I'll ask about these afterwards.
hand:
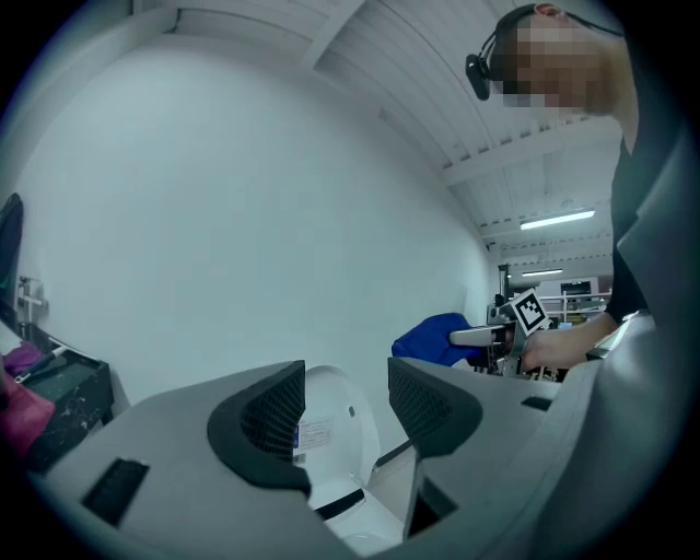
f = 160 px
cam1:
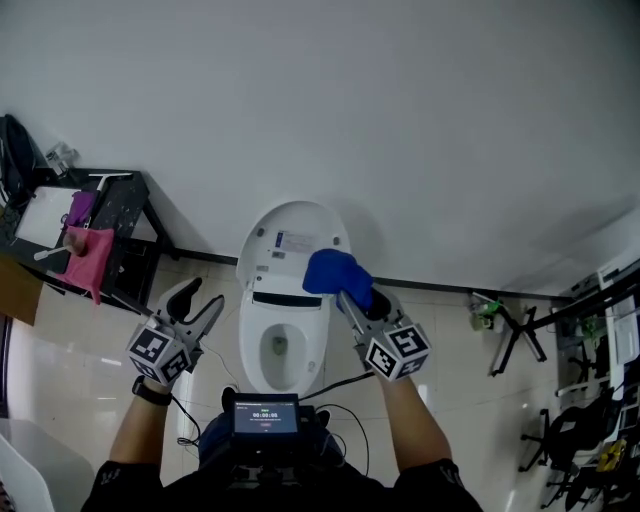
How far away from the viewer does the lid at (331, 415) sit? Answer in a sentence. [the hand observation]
Seen from the camera, the lid at (331, 415) lies at a depth of 436 mm.
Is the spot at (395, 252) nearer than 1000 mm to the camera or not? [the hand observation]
Yes
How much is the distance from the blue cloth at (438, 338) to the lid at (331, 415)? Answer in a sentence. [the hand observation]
The blue cloth at (438, 338) and the lid at (331, 415) sit about 423 mm from each other.
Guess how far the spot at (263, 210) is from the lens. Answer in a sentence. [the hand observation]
The picture puts the spot at (263, 210) at a depth of 507 mm.
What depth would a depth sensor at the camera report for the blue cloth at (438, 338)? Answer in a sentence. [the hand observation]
From where the picture was taken, the blue cloth at (438, 338) is about 278 mm away.
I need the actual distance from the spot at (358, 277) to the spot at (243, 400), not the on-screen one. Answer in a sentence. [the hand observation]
A string stretched from the spot at (358, 277) to the spot at (243, 400) would measure 655 mm.
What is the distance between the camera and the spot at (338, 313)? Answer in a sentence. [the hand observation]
From where the picture was taken, the spot at (338, 313) is about 619 mm away.
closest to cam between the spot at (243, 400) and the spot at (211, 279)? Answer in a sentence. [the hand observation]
Between the spot at (243, 400) and the spot at (211, 279), the lens is nearest to the spot at (243, 400).
